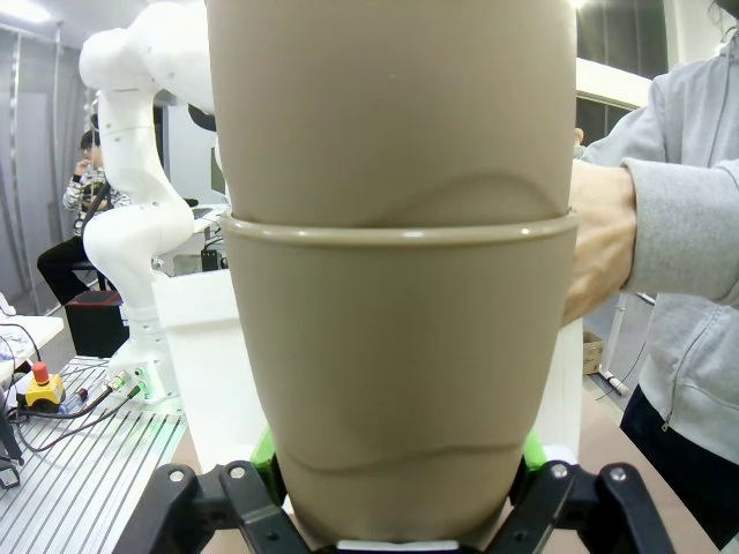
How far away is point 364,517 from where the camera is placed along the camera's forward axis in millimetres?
87

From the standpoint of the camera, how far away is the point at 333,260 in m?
0.063

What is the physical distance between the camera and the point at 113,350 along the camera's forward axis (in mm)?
2008

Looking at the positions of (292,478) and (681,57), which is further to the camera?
(681,57)

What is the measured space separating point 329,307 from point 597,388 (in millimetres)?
2591

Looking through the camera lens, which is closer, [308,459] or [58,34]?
[308,459]

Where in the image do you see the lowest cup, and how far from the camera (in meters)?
[393,347], 0.067 meters

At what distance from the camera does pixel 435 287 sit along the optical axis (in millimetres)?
63

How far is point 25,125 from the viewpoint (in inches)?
101.72

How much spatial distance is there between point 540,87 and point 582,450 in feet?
1.745

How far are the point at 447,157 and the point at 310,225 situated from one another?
0.93 inches

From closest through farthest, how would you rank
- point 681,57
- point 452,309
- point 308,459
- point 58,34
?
point 452,309 → point 308,459 → point 58,34 → point 681,57

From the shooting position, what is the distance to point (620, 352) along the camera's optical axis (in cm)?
257.1

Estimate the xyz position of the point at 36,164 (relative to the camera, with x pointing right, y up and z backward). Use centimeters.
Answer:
(-308.6, 121.5, -284.7)

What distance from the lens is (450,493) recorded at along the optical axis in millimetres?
84

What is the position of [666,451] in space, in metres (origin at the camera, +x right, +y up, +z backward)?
(0.464, -0.244, -0.499)

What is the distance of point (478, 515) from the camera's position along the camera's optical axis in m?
0.092
